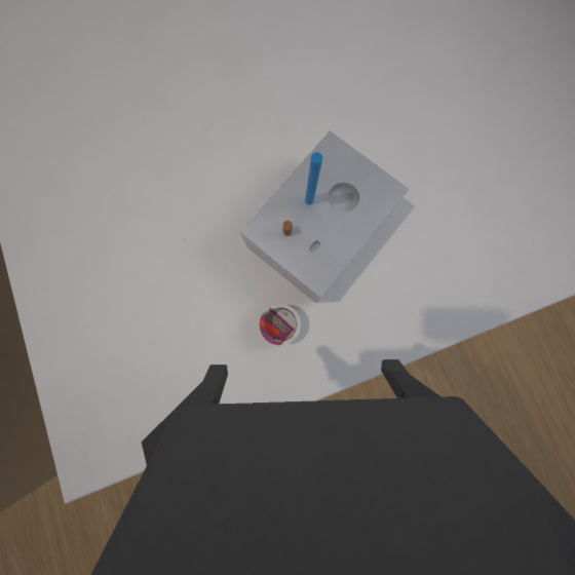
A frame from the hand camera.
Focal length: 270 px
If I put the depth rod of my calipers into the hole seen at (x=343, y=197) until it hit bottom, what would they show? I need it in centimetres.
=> 0.8
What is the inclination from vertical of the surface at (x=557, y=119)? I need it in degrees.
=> 90
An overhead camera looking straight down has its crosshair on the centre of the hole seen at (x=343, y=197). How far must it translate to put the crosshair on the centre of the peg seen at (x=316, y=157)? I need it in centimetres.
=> 3.2
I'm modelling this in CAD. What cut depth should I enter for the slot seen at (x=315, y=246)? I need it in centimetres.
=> 0.5
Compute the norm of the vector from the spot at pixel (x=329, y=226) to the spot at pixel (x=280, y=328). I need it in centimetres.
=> 11.0
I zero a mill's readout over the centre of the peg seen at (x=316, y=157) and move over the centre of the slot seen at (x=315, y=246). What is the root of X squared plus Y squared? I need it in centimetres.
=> 4.3
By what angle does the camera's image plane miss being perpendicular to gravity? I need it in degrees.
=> 8
